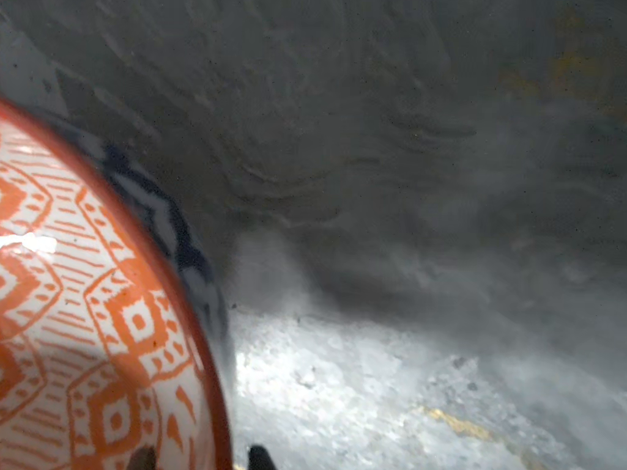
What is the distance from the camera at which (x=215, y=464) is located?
63mm

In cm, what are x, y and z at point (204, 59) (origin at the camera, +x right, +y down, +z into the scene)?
(-2.8, -4.2, 10.1)

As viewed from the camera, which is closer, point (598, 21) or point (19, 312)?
point (598, 21)

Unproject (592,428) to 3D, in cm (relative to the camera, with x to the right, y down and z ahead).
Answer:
(6.1, 4.2, 11.4)

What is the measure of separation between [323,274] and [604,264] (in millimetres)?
57

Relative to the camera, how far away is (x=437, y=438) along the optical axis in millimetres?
122

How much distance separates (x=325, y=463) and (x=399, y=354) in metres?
0.043

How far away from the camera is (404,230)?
0.351ft

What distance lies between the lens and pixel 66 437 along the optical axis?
0.360 feet

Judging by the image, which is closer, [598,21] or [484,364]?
[598,21]

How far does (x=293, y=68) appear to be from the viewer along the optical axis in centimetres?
9.9

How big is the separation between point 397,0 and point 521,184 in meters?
0.045

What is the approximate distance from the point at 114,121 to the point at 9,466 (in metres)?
0.100

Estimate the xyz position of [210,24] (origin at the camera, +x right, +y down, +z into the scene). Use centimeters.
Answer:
(-2.6, -4.9, 9.9)

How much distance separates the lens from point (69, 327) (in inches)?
4.58

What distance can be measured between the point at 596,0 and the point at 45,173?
123 mm

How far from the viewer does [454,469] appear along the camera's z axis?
4.86 inches

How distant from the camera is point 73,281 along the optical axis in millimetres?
114

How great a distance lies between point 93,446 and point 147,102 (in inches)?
3.79

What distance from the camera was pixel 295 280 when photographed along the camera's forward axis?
4.52 inches
